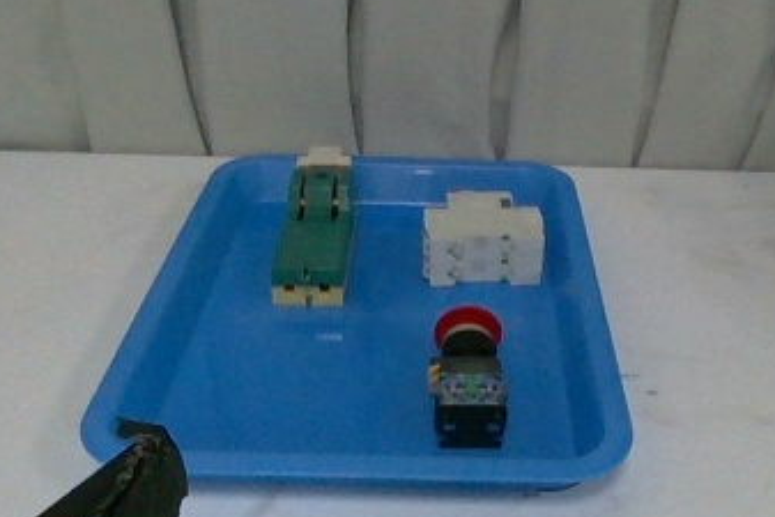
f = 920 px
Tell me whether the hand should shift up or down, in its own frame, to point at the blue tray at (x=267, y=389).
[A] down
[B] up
[A] down
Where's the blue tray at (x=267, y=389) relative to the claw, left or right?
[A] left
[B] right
[A] left
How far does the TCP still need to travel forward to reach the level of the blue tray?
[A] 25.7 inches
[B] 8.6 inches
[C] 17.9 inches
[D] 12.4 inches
[D] 12.4 inches
